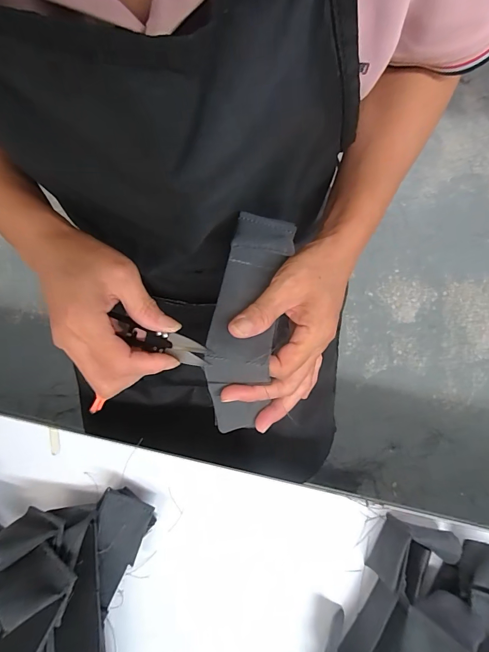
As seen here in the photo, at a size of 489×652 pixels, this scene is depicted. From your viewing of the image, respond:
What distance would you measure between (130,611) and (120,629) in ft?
0.048

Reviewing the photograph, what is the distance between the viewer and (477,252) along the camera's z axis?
4.425 feet

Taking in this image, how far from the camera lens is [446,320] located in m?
1.245

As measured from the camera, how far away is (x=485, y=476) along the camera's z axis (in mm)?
1096

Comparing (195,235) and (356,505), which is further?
(356,505)

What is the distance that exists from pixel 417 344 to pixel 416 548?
99.8 cm

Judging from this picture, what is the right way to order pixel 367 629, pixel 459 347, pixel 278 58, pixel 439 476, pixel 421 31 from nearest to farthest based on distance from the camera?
1. pixel 278 58
2. pixel 421 31
3. pixel 367 629
4. pixel 439 476
5. pixel 459 347

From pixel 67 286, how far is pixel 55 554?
0.740 ft

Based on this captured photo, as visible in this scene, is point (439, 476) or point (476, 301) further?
point (476, 301)

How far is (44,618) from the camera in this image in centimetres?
27.9

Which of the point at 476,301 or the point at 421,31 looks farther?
the point at 476,301

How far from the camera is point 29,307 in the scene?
127.8cm

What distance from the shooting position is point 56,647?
0.979ft

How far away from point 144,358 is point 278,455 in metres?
0.343

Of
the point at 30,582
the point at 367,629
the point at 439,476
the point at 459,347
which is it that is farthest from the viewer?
the point at 459,347

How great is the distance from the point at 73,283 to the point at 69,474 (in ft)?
0.776

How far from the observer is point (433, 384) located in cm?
116.4

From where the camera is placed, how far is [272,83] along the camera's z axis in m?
0.170

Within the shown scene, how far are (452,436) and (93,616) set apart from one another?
1128mm

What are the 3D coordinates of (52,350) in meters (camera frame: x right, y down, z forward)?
(-0.677, 0.086, 1.283)

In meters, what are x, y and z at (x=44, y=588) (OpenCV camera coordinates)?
(-0.151, 0.198, 0.273)

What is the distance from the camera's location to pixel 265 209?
11.59 inches

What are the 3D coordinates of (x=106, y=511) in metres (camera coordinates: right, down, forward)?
(-0.125, 0.168, 0.328)
